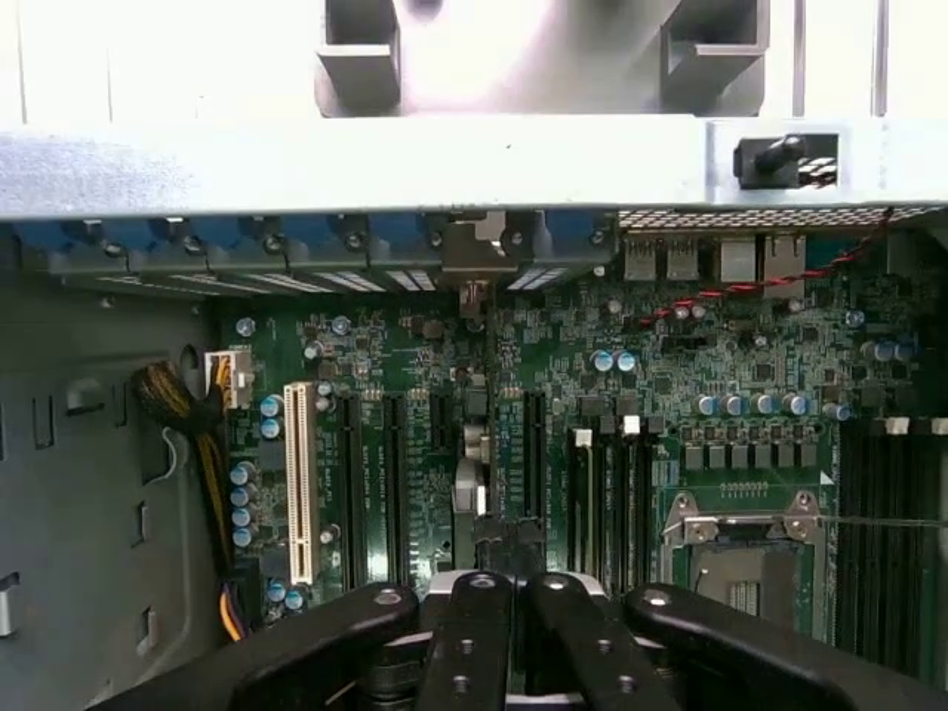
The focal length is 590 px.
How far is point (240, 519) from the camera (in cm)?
25.3
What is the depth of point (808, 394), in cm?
26.1
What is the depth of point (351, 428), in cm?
25.3
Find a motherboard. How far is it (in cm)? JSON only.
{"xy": [659, 422], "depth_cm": 24.3}
